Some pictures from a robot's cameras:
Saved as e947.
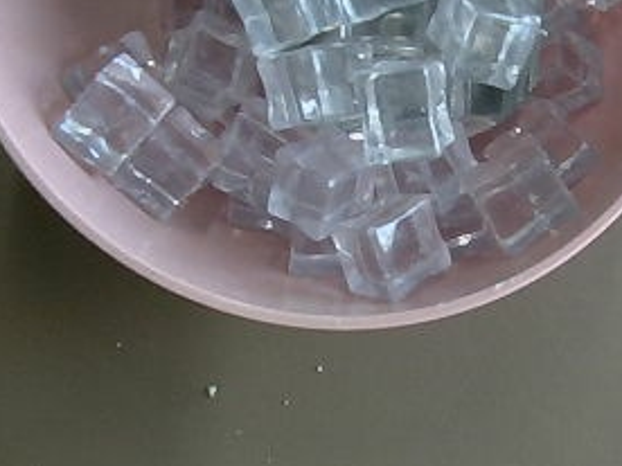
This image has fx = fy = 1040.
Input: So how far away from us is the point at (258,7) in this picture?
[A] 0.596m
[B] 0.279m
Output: [B]
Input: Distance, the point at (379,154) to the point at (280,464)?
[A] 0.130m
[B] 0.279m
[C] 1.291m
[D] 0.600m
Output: [A]
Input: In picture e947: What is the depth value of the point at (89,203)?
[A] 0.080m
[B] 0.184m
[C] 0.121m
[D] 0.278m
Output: [D]
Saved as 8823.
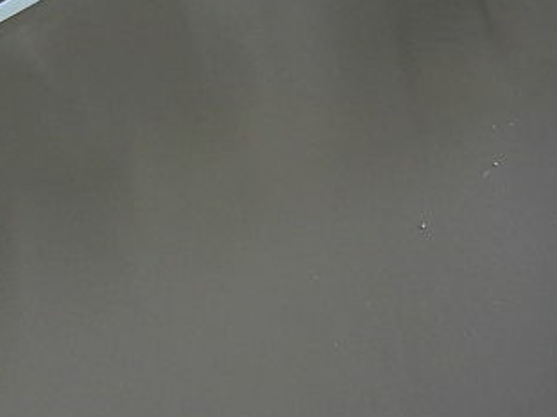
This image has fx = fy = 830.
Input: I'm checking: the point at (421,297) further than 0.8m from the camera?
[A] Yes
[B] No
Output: [B]
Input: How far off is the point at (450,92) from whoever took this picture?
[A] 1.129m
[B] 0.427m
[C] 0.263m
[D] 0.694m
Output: [B]
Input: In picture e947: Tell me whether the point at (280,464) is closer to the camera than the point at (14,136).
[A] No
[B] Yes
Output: [A]
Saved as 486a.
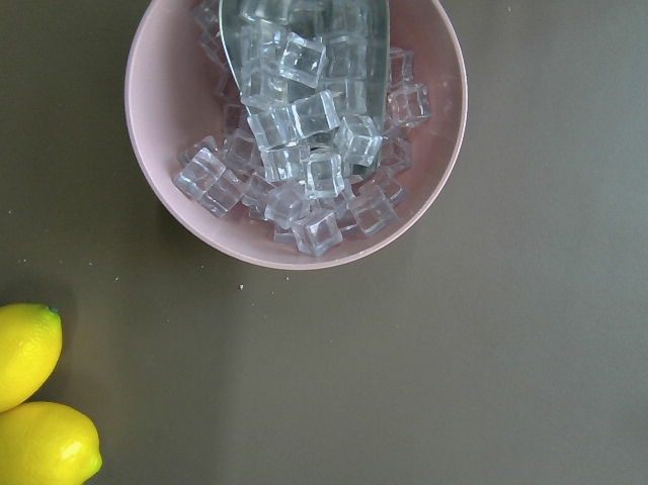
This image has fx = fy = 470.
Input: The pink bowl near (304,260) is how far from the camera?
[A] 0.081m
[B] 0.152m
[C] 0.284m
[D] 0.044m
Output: [C]
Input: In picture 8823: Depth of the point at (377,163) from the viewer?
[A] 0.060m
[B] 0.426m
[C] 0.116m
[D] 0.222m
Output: [B]
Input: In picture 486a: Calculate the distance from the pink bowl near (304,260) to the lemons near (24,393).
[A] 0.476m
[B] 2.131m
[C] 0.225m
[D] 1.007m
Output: [C]
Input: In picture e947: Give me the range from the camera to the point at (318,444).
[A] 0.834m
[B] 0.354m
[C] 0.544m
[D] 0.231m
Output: [B]
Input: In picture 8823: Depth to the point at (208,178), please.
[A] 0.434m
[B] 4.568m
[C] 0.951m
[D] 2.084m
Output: [A]
